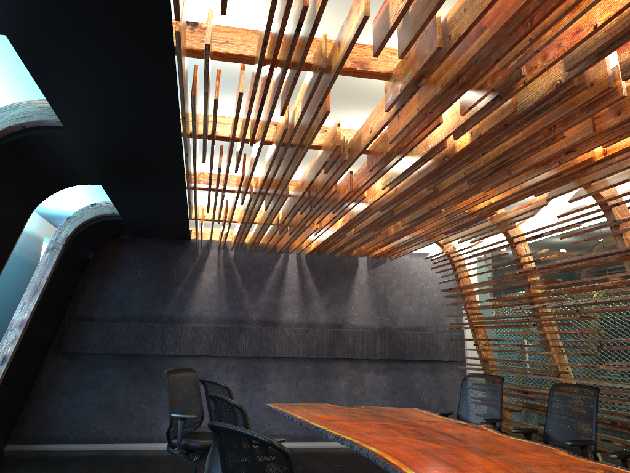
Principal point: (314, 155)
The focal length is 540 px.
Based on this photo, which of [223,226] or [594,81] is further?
[223,226]

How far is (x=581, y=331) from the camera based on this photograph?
528cm

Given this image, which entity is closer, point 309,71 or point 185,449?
point 309,71

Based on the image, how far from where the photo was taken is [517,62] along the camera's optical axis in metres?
2.80

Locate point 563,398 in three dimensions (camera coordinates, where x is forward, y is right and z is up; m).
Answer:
(5.07, 2.34, -2.28)

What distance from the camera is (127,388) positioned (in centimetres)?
804

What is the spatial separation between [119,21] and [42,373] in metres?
7.11

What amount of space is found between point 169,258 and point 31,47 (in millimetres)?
6254

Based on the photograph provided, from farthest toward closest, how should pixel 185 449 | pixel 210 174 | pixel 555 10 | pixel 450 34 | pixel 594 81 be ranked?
1. pixel 185 449
2. pixel 210 174
3. pixel 594 81
4. pixel 450 34
5. pixel 555 10

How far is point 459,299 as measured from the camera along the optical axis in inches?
374

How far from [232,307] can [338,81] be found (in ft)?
17.9

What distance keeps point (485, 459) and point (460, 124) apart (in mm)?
2262

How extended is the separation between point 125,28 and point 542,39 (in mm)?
2077

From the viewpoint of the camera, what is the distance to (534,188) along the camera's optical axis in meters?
4.92

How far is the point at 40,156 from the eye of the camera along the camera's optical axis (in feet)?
15.2

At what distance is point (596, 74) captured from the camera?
311 centimetres

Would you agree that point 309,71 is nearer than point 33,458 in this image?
Yes

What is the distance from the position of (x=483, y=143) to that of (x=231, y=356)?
20.0 ft

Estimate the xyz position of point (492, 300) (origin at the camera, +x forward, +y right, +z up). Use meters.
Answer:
(6.72, 2.21, -1.80)

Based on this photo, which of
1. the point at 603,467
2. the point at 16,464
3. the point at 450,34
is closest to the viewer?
the point at 450,34

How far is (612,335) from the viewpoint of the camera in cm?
635

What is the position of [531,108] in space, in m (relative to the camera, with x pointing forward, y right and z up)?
(3.36, 1.35, 0.29)

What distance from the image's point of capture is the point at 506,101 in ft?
10.4
